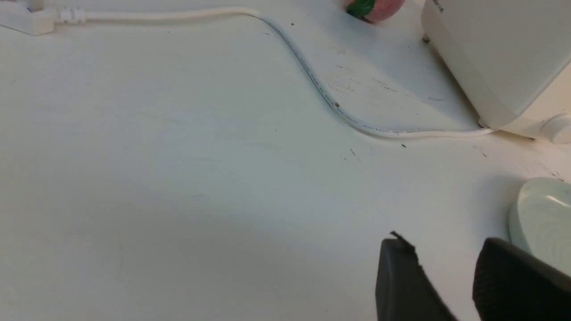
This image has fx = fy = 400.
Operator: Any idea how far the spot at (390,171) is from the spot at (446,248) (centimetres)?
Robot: 7.1
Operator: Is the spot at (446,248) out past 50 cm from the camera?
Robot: no
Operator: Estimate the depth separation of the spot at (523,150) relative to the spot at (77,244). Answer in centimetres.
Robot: 24.7
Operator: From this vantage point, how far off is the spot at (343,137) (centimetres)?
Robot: 32.5
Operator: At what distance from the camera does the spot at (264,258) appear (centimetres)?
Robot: 22.4
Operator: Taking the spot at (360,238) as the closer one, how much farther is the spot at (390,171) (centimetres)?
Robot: 5.9
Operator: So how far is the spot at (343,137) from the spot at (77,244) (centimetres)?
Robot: 20.6
